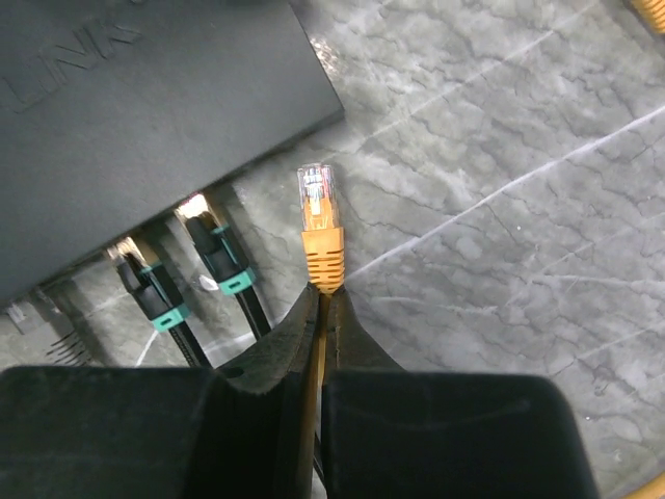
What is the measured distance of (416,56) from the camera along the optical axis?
0.135 meters

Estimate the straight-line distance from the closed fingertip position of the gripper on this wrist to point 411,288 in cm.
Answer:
3.3

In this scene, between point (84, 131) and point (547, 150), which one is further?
point (547, 150)

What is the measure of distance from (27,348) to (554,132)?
0.216 meters

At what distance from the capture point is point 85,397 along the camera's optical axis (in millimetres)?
33

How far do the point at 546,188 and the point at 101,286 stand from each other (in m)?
0.169

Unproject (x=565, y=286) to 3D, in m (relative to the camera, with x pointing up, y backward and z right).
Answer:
(-0.015, -0.153, 0.085)

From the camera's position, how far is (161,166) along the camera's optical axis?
0.120 m

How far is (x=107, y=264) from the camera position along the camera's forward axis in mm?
153

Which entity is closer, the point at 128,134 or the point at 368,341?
the point at 368,341

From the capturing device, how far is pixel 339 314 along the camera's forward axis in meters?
0.113

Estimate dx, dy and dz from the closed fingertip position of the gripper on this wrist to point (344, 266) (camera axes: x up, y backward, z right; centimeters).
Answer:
(1.1, -0.3, 0.7)

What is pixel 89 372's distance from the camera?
3.4cm

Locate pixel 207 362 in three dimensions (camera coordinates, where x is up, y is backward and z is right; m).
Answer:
(-0.042, -0.151, -0.049)

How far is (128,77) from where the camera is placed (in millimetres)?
115

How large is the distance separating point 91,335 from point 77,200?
0.211 feet

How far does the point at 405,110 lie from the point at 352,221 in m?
0.042

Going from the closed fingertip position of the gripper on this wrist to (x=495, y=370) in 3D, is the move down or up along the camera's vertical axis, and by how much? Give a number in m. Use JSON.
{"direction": "down", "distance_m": 0.030}

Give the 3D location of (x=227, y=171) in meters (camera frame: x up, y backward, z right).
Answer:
(0.023, -0.122, -0.034)

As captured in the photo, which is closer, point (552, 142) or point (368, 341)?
point (368, 341)

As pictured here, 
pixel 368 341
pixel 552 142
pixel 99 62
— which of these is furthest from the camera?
pixel 552 142

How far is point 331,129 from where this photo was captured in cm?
14.1

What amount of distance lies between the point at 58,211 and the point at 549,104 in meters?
0.162

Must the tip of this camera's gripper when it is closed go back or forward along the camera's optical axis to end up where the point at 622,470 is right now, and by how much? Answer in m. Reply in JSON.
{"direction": "forward", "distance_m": 0.021}

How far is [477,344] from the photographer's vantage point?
0.159 m

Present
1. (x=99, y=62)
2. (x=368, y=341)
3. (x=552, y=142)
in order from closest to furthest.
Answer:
(x=368, y=341), (x=99, y=62), (x=552, y=142)
